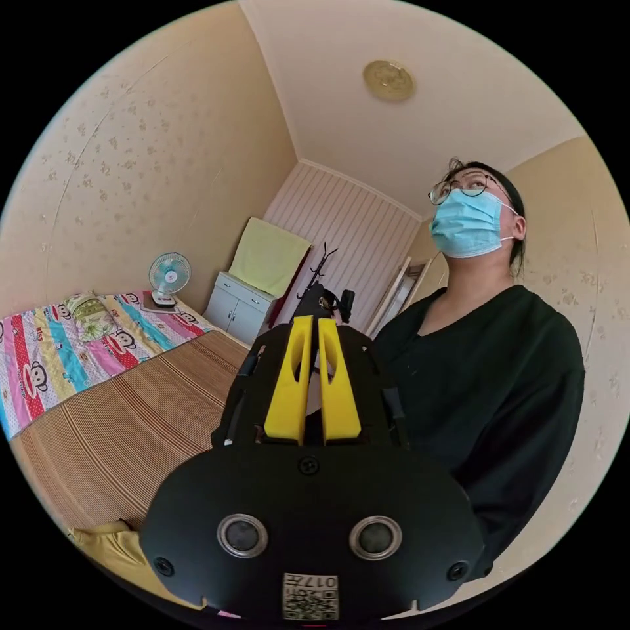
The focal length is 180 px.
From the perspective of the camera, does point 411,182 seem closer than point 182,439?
No

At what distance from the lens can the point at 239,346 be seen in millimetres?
1659

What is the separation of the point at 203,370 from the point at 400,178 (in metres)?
3.599

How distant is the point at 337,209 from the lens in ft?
9.805

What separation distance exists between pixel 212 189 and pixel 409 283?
283.3 cm

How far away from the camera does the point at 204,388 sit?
3.353 feet

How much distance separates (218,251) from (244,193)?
3.113ft

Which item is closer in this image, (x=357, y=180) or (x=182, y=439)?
(x=182, y=439)

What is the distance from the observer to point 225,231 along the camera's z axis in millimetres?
2338

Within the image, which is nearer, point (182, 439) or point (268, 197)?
point (182, 439)

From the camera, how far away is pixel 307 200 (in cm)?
298.9

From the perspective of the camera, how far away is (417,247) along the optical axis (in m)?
2.686

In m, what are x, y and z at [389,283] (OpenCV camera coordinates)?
(1.241, -0.674, 3.047)

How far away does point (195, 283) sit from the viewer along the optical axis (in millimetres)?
2264

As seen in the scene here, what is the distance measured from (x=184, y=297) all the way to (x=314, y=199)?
9.015ft

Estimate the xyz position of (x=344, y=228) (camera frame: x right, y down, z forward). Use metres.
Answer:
(0.470, -1.645, 3.014)

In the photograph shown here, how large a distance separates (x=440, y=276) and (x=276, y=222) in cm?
279.5

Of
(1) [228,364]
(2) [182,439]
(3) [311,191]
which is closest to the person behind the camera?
(2) [182,439]

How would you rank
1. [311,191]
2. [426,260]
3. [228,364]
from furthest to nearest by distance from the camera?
[311,191] > [426,260] > [228,364]

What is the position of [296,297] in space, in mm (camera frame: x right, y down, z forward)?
(-365, -404, 3049)

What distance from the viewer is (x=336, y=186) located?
115.91 inches

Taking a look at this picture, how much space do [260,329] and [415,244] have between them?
2.954 m

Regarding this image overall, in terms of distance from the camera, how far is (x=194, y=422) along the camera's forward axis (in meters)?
0.767
